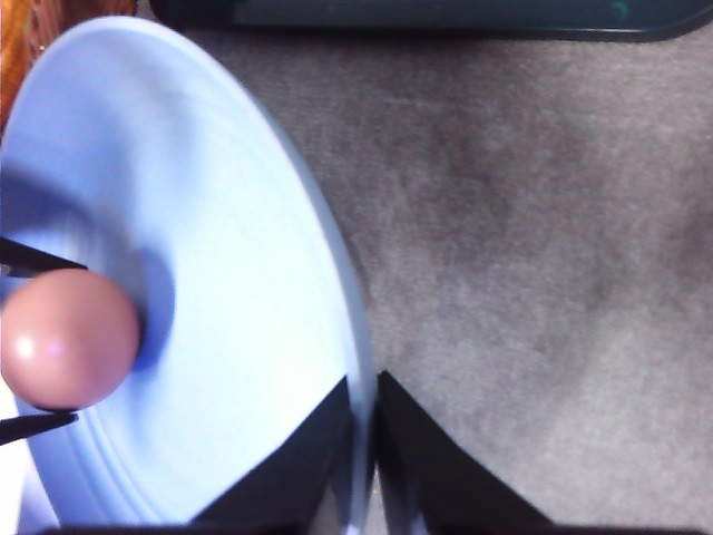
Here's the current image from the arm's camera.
- Along the viewing direction, how far away is the surface at x=372, y=323, in centimeters? Just the number.
= 20.6
- How far from the camera would you say the surface at x=497, y=115 is, in centimeters? Just the number.
= 17.4
- The surface at x=97, y=241 or the surface at x=80, y=359: which one is nearer the camera?
= surface at x=80, y=359
- Work out how far the surface at x=374, y=245 is from the camera's viewpoint. Give it in centimeters. Just the number.
= 20.4
- What's the depth of the surface at x=612, y=152 in this frame, in centimeters? Just the number.
= 15.5
- Give me the range from the camera to the surface at x=616, y=127. Give it in centimeters. Just the number.
= 15.4
